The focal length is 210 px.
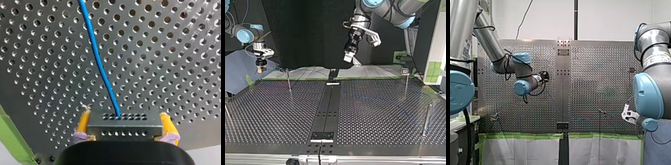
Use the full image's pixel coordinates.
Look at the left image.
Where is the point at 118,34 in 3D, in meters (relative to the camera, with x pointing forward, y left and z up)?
(0.272, -0.010, 0.063)

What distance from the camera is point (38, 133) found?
368 millimetres

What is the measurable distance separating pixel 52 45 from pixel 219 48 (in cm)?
22.3

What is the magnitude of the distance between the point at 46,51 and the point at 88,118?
19.1 centimetres

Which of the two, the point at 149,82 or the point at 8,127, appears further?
the point at 8,127

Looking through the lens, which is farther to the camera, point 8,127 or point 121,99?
point 8,127

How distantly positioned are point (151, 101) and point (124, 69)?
0.222 feet

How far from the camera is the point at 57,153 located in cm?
38.9

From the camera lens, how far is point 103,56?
0.289 meters

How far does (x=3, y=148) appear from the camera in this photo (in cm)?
39.6

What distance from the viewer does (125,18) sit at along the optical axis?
0.858ft

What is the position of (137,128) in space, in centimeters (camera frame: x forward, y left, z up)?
(11.7, -1.5, -2.6)

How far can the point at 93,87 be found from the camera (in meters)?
0.314

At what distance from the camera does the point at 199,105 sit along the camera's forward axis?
12.43 inches

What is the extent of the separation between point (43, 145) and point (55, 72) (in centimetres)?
15.5

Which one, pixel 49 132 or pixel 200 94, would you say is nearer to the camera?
pixel 200 94

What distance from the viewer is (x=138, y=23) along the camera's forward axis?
0.263 meters
